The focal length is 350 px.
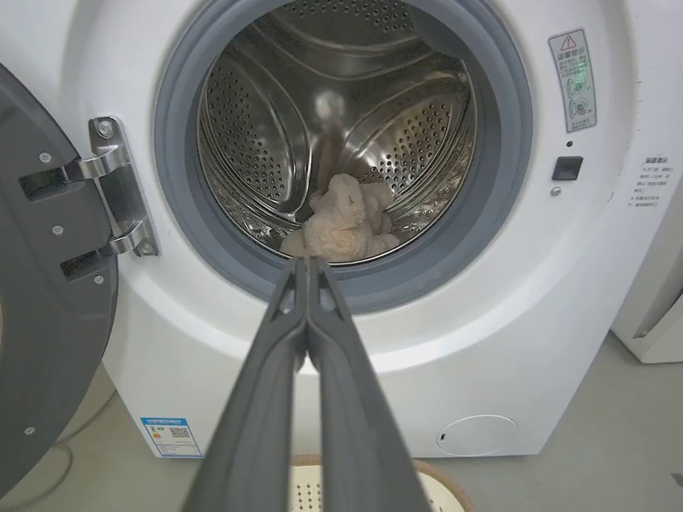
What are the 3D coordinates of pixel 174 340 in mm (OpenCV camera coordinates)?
(-198, 100, 396)

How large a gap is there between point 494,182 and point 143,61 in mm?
322

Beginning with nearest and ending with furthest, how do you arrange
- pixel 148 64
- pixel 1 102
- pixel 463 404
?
1. pixel 1 102
2. pixel 148 64
3. pixel 463 404

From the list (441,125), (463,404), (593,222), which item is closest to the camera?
(593,222)

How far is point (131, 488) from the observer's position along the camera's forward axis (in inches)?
20.79

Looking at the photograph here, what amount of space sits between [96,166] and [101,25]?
109 millimetres

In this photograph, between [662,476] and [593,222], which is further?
[662,476]

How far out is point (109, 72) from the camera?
0.861ft

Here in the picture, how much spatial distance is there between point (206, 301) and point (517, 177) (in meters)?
0.35

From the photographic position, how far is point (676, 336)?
2.197 ft

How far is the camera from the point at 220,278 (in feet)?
1.24

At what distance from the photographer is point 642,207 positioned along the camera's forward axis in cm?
32.7

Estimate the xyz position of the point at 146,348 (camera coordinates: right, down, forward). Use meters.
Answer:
(-0.237, 0.112, 0.403)

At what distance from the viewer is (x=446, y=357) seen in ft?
1.38

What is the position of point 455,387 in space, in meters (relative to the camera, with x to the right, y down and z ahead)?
(0.142, 0.167, 0.454)

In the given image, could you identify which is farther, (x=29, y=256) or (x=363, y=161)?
(x=363, y=161)

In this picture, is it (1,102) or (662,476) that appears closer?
(1,102)

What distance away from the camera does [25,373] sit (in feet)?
0.89

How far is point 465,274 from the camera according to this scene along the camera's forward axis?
1.270 ft

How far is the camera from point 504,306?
1.314ft

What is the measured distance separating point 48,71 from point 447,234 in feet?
1.29

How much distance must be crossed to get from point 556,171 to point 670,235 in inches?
19.44

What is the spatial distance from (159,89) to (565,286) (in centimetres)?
43.0
